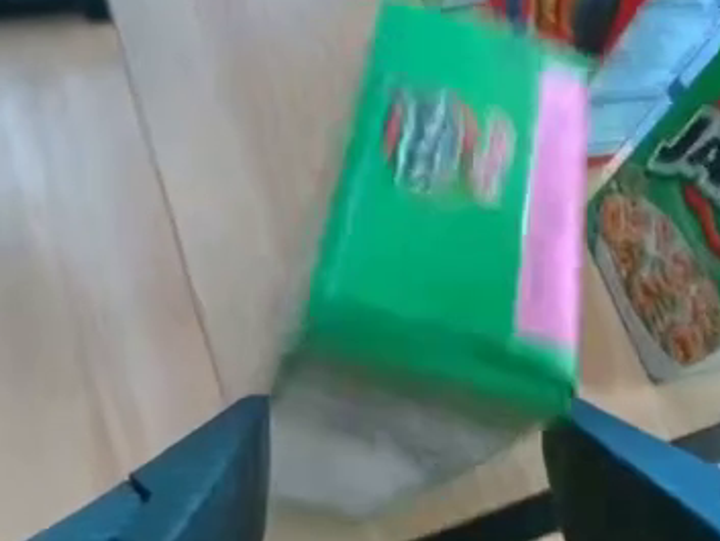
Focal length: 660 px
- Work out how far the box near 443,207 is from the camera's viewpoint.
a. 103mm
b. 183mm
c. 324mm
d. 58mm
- a
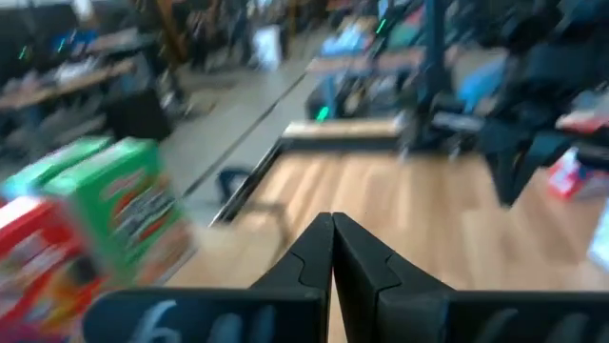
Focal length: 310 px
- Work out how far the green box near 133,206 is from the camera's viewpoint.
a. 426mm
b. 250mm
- b
